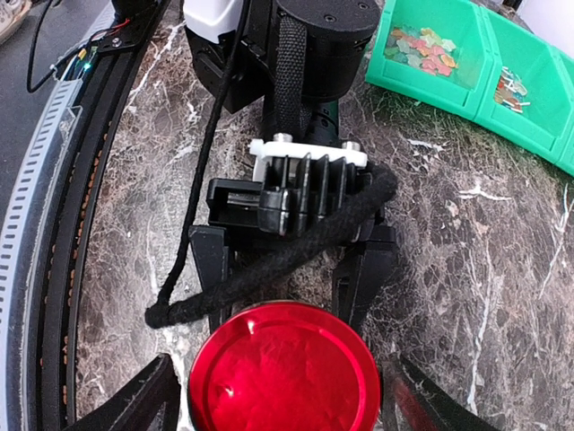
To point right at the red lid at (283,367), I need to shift 1 millimetre to the right and 6 millimetres up.
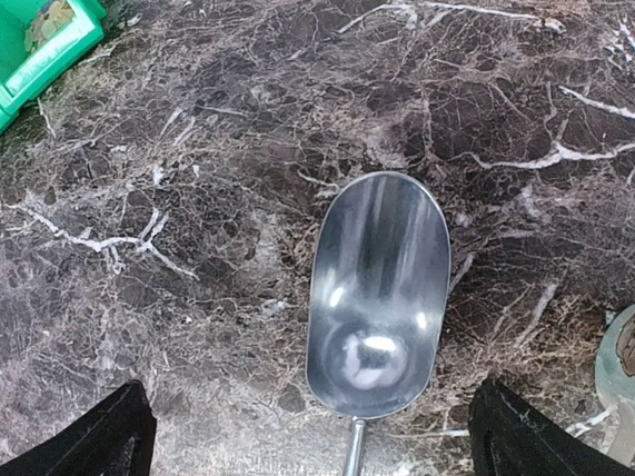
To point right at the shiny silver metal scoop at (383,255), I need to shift 29 millimetres to the right and 6 millimetres up.
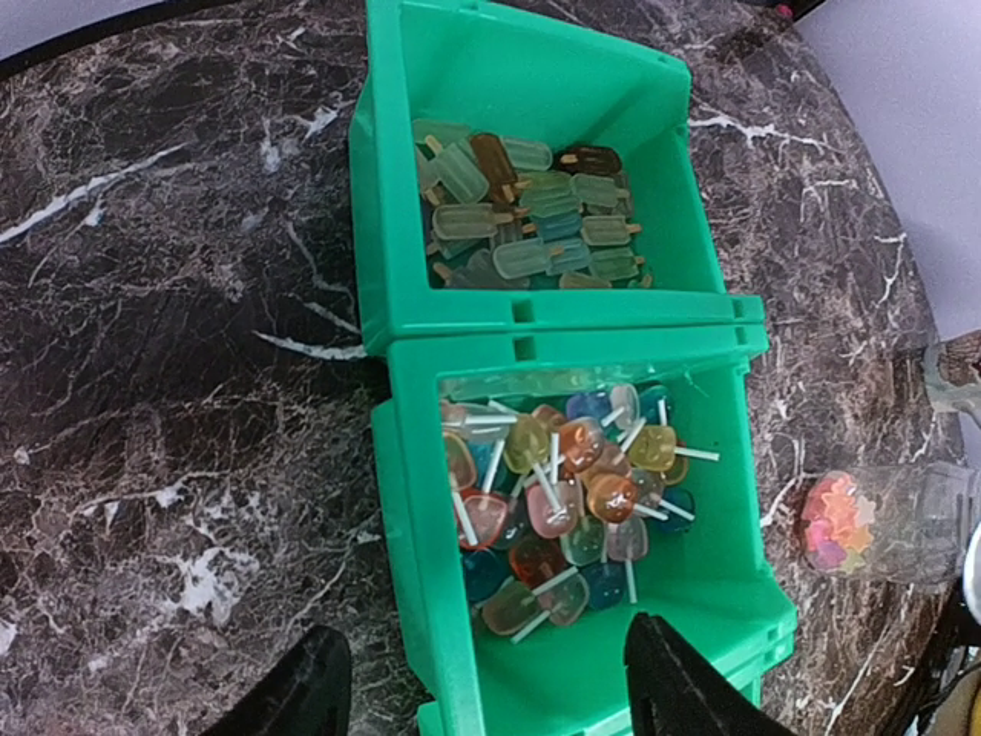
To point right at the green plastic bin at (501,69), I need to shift 6 millimetres to the right and 120 millimetres up.
